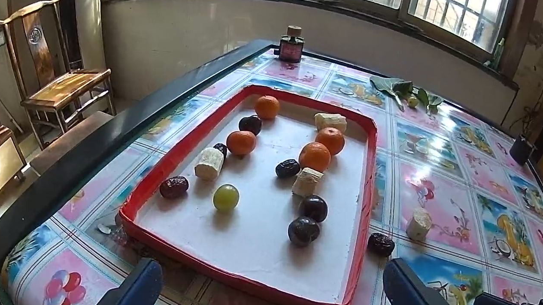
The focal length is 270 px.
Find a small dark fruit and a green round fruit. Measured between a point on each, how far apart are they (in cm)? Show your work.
Small dark fruit: pixel (313, 207), depth ≈ 23.7 cm
Green round fruit: pixel (227, 195), depth ≈ 23.5 cm
Difference in the image plane ≈ 7.8 cm
Depth difference = 23.7 - 23.5 = 0.2 cm
Straight-line distance = √(difference in the image plane² + depth difference²) = √(7.8² + 0.2²) = 7.8 cm
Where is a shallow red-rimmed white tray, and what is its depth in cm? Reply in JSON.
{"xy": [244, 248], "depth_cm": 22.1}
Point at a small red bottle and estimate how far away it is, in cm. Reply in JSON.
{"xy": [289, 50], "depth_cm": 57.4}
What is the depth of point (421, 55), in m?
1.06
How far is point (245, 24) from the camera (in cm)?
123.9
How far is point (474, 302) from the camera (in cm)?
15.5
